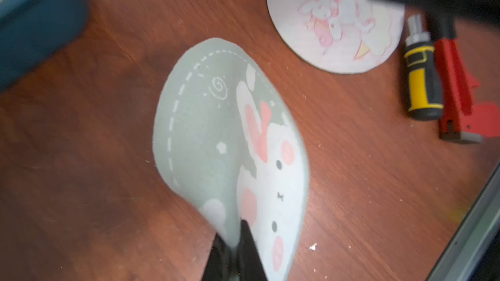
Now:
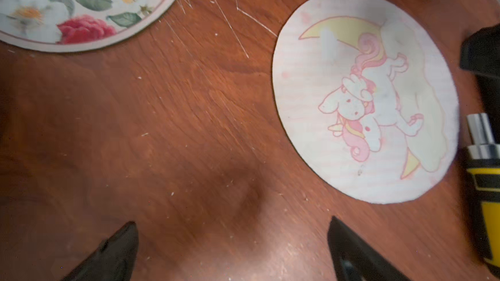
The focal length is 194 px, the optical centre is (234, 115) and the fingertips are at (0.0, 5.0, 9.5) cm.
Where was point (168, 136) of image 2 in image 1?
[195, 23]
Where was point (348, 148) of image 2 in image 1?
[317, 37]
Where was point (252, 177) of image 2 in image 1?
[251, 51]
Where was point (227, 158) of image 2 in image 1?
[233, 39]
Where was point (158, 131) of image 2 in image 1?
[189, 20]
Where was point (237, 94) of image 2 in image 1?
[240, 0]
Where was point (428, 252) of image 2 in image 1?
[370, 106]
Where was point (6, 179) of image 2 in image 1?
[99, 41]
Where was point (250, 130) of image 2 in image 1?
[249, 23]
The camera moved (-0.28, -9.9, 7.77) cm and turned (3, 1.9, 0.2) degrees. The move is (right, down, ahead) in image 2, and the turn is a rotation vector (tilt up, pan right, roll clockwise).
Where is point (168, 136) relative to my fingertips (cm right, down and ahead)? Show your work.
Same point in image 1: (195, 23)
Lens distortion: small, but non-square pixels can throw off triangulation
Estimated depth ≈ 14.1 cm
Right of the camera ≈ -4.9 cm
Down from the camera ≈ 1.4 cm
Offset = (right, down, depth) − fingertips = (-4.9, 1.4, 14.1) − (0.0, 5.0, 9.5) = (-4.9, -3.6, 4.6) cm
Between the fingers? no
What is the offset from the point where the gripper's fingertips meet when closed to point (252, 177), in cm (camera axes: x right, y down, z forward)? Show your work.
Same point in image 1: (251, 51)
Lens distortion: small, but non-square pixels can throw off triangulation
Estimated depth ≈ 14.3 cm
Right of the camera ≈ 1.3 cm
Down from the camera ≈ 4.3 cm
Offset = (right, down, depth) − fingertips = (1.3, 4.3, 14.3) − (0.0, 5.0, 9.5) = (1.3, -0.7, 4.8) cm
Between the fingers? no
